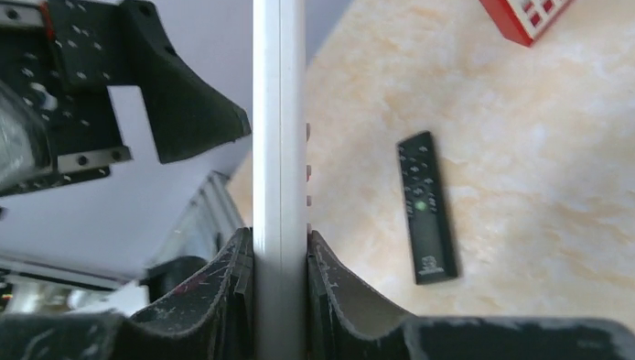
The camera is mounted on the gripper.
Question: Now find how far the spot at <190, 92> is from the spot at <431, 279>.
(A) 0.369 m (B) 0.259 m
Answer: B

Question: Let me know the depth of the spot at <220, 88>.
(A) 0.641 m (B) 0.298 m (C) 1.382 m
Answer: A

Question: Which is nearer to the camera, would you say: the spot at <550, 310> or the spot at <431, 279>?
(A) the spot at <431, 279> (B) the spot at <550, 310>
Answer: B

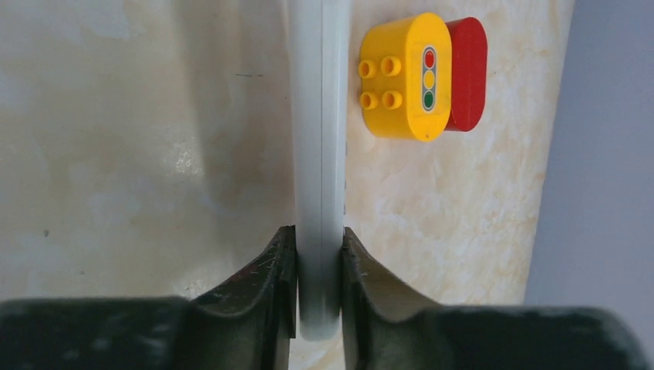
Question: Now find how far the spot at <126, 247> is from the spot at <79, 27>.
(A) 0.052 m (B) 0.076 m (C) 0.112 m (D) 0.165 m
Answer: B

Question: Let me know the depth of the spot at <83, 169>.
(A) 0.167 m (B) 0.051 m (C) 0.113 m (D) 0.076 m
Answer: C

Question: Which is nearer to the camera, would you say: the spot at <370, 28> or the spot at <629, 197>?
(A) the spot at <629, 197> (B) the spot at <370, 28>
Answer: B

